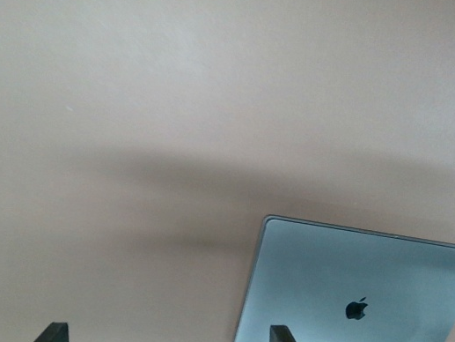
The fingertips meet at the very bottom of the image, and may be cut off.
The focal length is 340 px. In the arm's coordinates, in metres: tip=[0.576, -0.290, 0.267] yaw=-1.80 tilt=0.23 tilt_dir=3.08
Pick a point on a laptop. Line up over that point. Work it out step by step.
Laptop: at (356, 295)
Spot straight below the gripper: (174, 186)
Gap right in the picture ≈ 0.246 m
Gap up in the picture ≈ -0.160 m
Picture right, in the arm's axes = (cos(yaw), sin(yaw)) = (cos(-1.80), sin(-1.80)) = (-0.227, -0.974)
Picture up, in the arm's axes = (-sin(yaw), cos(yaw)) = (0.974, -0.227)
Move = gap right × picture right + gap up × picture up = 0.246 × (-0.227, -0.974) + (-0.160) × (0.974, -0.227) = (-0.212, -0.203) m
Goal = tip + move = (0.576, -0.290) + (-0.212, -0.203) = (0.364, -0.493) m
Length of the move = √((-0.212)² + (-0.203)²) = 0.294 m
Lined up to begin with (within 0.02 m)? 0.294 ≥ 0.02, so no
